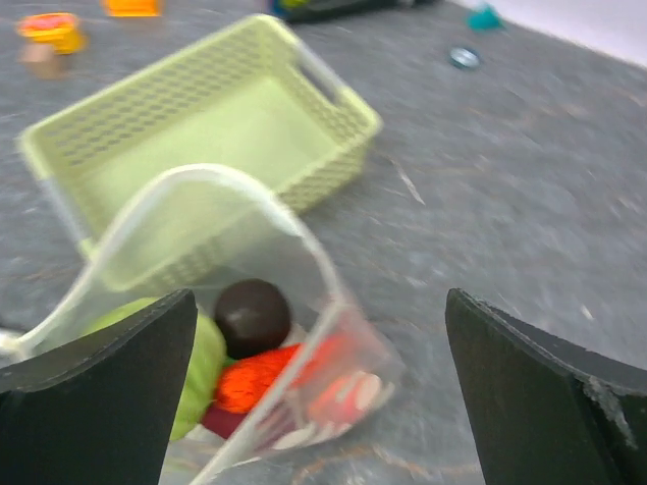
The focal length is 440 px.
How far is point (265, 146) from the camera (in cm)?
51.6
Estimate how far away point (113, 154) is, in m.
0.501
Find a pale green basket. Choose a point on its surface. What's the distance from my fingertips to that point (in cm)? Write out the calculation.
Where the fingertips would meet: pixel (320, 295), depth ≈ 15.0 cm
Pale green basket: pixel (241, 104), depth ≈ 54.2 cm
Forward = object depth − fingertip depth = 54.2 − 15.0 = 39.2 cm
Right of the fingertips ≈ -10.1 cm
Down from the fingertips ≈ -19.1 cm
Distance = √(forward² + right² + down²) = √(39.2² + (-10.1)² + (-19.1)²) = 44.8 cm
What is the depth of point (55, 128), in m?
0.434
